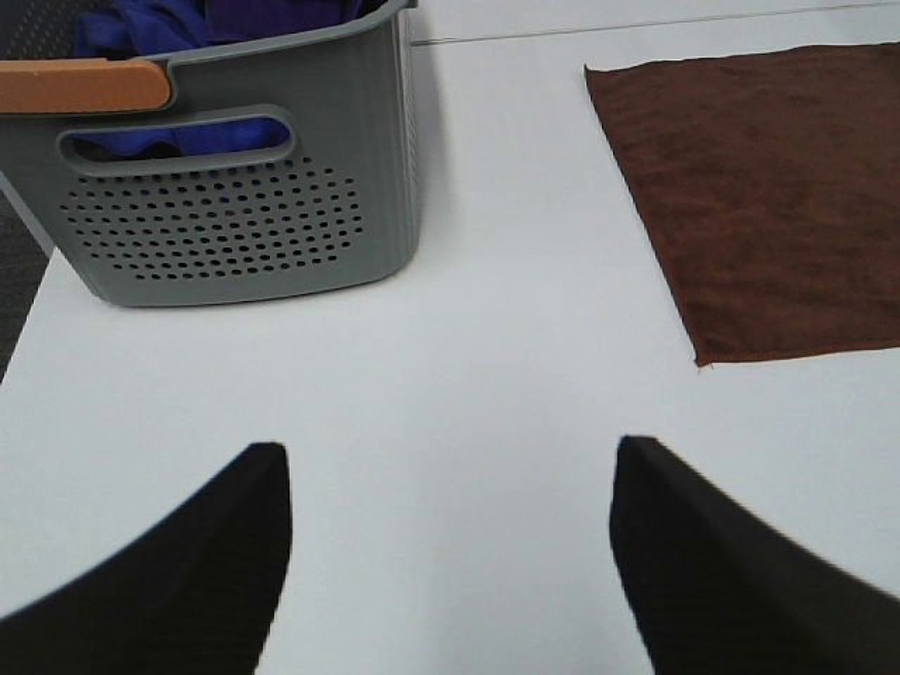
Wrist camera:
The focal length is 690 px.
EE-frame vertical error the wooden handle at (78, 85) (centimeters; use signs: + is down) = -5.2
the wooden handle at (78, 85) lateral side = left
